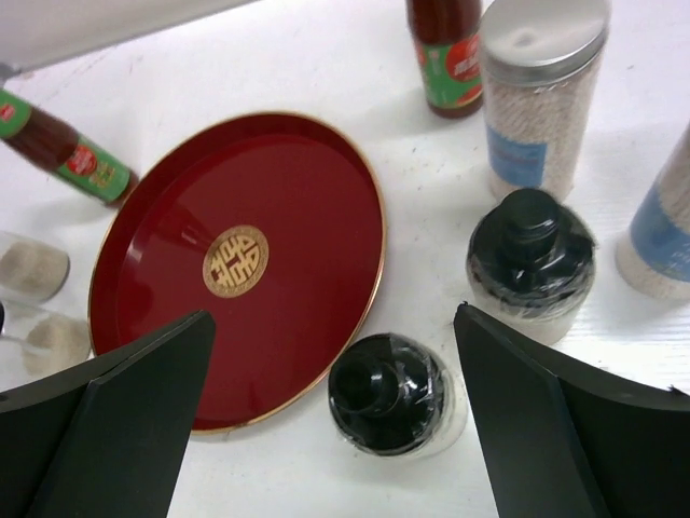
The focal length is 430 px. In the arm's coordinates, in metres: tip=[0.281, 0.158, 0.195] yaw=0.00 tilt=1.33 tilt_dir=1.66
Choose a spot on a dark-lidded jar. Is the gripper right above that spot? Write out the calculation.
Dark-lidded jar: pixel (396, 401)
Spot straight below the gripper: (382, 354)
Offset right in the image ≈ 0.005 m
Offset up in the image ≈ -0.021 m
Image right, in the arm's axes = (cos(yaw), sin(yaw)) = (cos(0.00), sin(0.00)) = (1.000, 0.000)
Image up, in the arm's axes = (-sin(yaw), cos(yaw)) = (0.000, 1.000)
Move = offset right × image right + offset up × image up = 0.005 × (1.000, 0.000) + (-0.021) × (0.000, 1.000) = (0.005, -0.021) m
Target = tip + move = (0.281, 0.158) + (0.005, -0.021) = (0.286, 0.137) m
Distance to move = √(0.005² + (-0.021)²) = 0.022 m
Lined up (within 0.02 m)? 0.022 ≥ 0.02, so no
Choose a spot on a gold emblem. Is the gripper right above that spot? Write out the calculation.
Gold emblem: pixel (235, 259)
Spot straight below the gripper: (382, 354)
Offset right in the image ≈ -0.166 m
Offset up in the image ≈ 0.127 m
Image right, in the arm's axes = (cos(yaw), sin(yaw)) = (cos(0.00), sin(0.00)) = (1.000, 0.000)
Image up, in the arm's axes = (-sin(yaw), cos(yaw)) = (0.000, 1.000)
Move = offset right × image right + offset up × image up = -0.166 × (1.000, 0.000) + 0.127 × (0.000, 1.000) = (-0.166, 0.127) m
Target = tip + move = (0.281, 0.158) + (-0.166, 0.127) = (0.115, 0.285) m
Distance to move = √((-0.166)² + 0.127²) = 0.209 m
Lined up (within 0.02 m)? 0.209 ≥ 0.02, so no
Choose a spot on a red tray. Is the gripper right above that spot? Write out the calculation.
Red tray: pixel (254, 227)
Spot straight below the gripper: (382, 354)
Offset right in the image ≈ -0.147 m
Offset up in the image ≈ 0.157 m
Image right, in the arm's axes = (cos(yaw), sin(yaw)) = (cos(0.00), sin(0.00)) = (1.000, 0.000)
Image up, in the arm's axes = (-sin(yaw), cos(yaw)) = (0.000, 1.000)
Move = offset right × image right + offset up × image up = -0.147 × (1.000, 0.000) + 0.157 × (0.000, 1.000) = (-0.147, 0.157) m
Target = tip + move = (0.281, 0.158) + (-0.147, 0.157) = (0.134, 0.315) m
Distance to move = √((-0.147)² + 0.157²) = 0.215 m
Lined up (within 0.02 m)? 0.215 ≥ 0.02, so no
